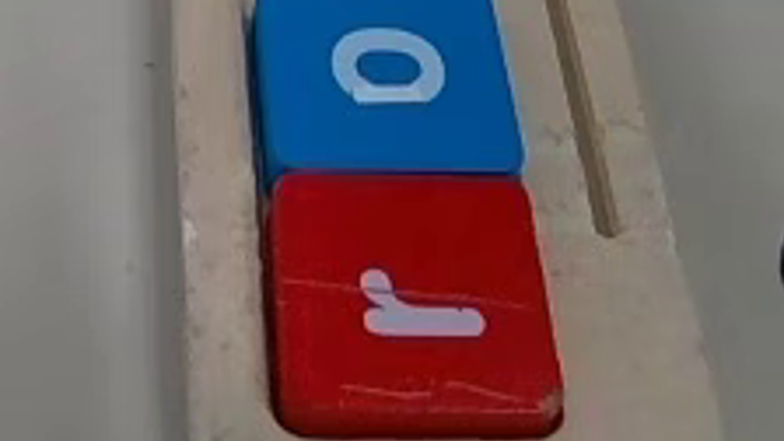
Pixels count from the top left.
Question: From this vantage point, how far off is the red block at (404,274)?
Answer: Along the camera's viewing axis, the red block at (404,274) is 16.4 cm out.

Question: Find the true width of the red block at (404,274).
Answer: The red block at (404,274) measures 3.3 cm across.

